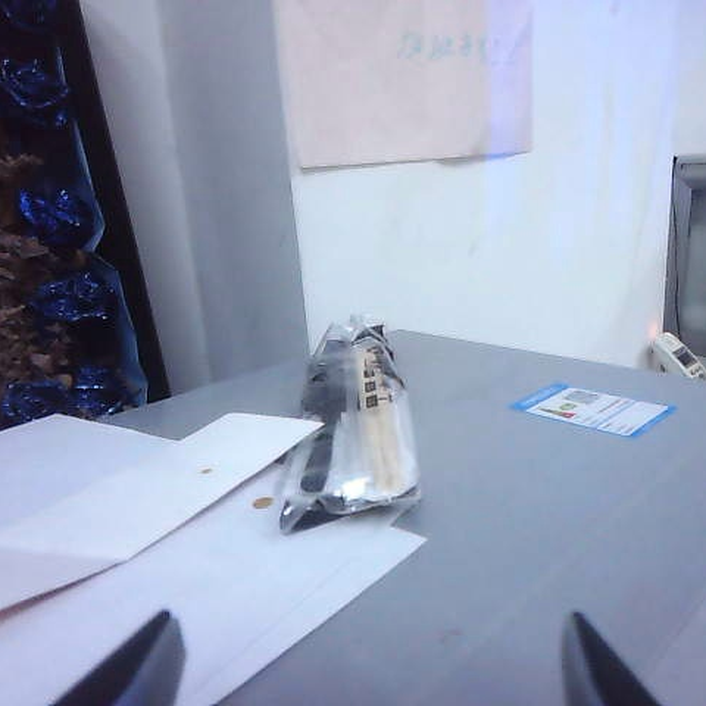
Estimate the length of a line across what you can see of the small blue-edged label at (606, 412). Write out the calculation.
Real size ≈ 6.4 cm
Endpoints: (528, 397), (657, 423)
Apparent size = √((657 − 528)² + (423 − 397)²) = 132 px
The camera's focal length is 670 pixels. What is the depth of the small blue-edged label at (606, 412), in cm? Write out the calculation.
Depth = focal length × real size / apparent size = 670 × 6.4 / 132 = 32.5 cm
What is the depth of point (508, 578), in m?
0.192
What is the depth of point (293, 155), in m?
0.504
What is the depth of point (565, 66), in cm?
71.2
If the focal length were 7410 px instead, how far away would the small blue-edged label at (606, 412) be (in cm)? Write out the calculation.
Depth = focal length × real size / apparent size = 7410 × 6.4 / 132 = 359.3 cm
